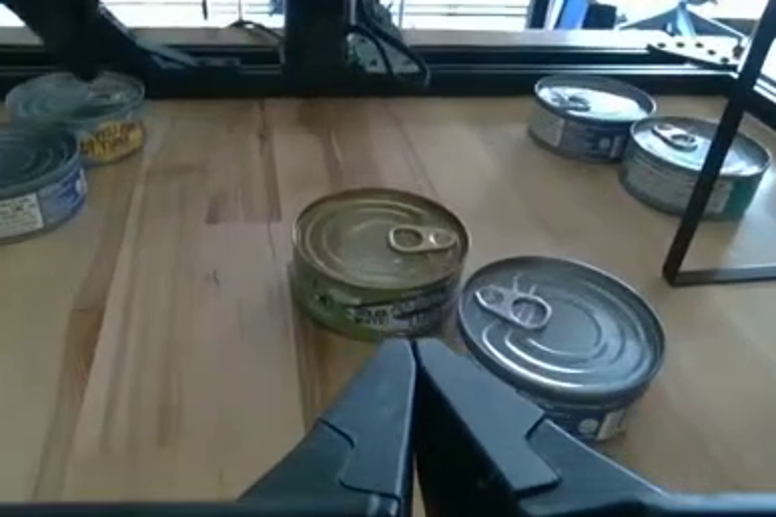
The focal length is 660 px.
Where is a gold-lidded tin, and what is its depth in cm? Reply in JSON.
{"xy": [381, 257], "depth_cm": 30.3}
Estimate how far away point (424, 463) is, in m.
0.093
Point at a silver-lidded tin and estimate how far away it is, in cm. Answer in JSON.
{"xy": [562, 327], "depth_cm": 27.1}
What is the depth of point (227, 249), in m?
0.354
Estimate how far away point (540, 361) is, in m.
0.255
